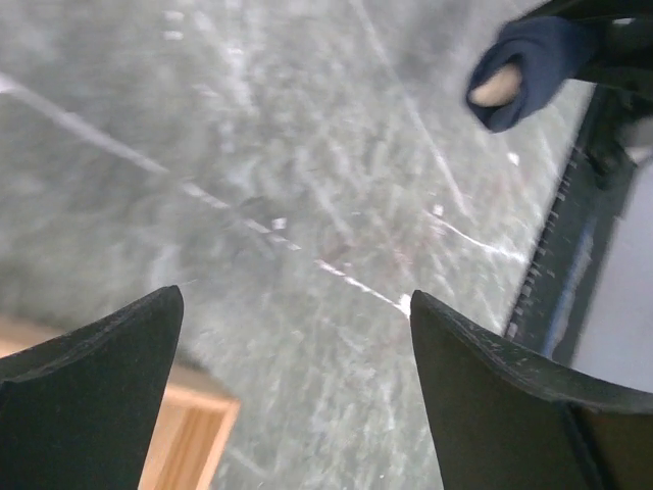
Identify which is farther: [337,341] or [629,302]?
[629,302]

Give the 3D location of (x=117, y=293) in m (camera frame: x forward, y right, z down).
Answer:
(0.230, -0.111, 0.026)

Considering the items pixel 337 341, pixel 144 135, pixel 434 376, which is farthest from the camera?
pixel 337 341

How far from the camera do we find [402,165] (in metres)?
0.33

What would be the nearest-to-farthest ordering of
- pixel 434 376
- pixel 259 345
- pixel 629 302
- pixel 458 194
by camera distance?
pixel 434 376
pixel 259 345
pixel 458 194
pixel 629 302

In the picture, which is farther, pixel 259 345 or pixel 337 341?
pixel 337 341

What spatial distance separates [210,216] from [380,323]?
152 mm

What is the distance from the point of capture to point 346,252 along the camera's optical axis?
310 mm

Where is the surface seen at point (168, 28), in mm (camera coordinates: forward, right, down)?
(235, -85, -117)

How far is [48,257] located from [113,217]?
3.6cm

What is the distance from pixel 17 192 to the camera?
0.20 metres

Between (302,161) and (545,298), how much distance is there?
304 millimetres

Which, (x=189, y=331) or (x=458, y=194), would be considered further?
(x=458, y=194)

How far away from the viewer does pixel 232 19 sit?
0.25 m

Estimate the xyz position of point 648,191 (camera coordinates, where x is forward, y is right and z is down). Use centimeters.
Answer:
(54.9, 39.6, -6.6)

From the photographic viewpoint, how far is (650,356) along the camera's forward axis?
589 millimetres

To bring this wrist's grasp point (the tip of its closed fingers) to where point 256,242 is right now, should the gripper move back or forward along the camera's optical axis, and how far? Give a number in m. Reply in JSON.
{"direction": "forward", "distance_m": 0.123}

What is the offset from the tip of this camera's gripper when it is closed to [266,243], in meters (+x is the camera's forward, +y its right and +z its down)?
(0.127, -0.027, -0.019)

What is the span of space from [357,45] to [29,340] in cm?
26.3

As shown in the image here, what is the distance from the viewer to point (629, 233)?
20.77 inches

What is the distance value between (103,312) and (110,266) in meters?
0.02

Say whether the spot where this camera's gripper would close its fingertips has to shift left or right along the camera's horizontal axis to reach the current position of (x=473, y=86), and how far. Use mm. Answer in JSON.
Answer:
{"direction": "right", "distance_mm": 92}

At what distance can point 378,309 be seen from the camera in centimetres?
33.0

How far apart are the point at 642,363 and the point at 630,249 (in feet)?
0.53

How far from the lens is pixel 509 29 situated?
0.815 ft

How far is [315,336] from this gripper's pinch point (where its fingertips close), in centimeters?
15.8

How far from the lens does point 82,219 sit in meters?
0.22
